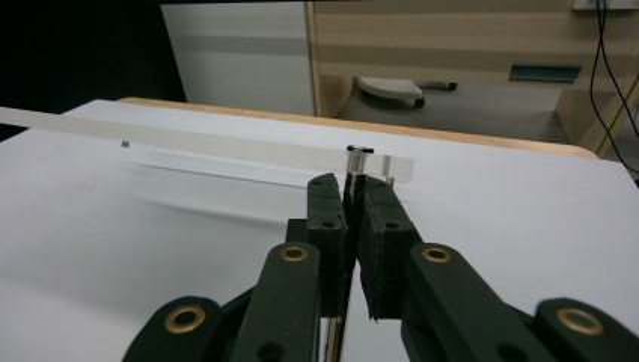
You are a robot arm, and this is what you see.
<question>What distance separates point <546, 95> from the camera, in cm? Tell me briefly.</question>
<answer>The camera sees point <546, 95> at a depth of 180 cm.</answer>
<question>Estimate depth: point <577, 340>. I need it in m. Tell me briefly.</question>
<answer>Relative to the camera, point <577, 340> sits at a depth of 0.05 m.</answer>
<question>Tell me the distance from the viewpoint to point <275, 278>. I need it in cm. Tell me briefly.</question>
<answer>From the lens, point <275, 278> is about 6 cm away.</answer>
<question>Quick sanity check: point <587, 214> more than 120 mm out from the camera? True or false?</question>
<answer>true</answer>
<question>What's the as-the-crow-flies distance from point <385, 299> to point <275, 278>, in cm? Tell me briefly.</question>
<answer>Taking depth into account, point <385, 299> and point <275, 278> are 3 cm apart.</answer>
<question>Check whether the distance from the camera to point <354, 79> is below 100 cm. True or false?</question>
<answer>false</answer>
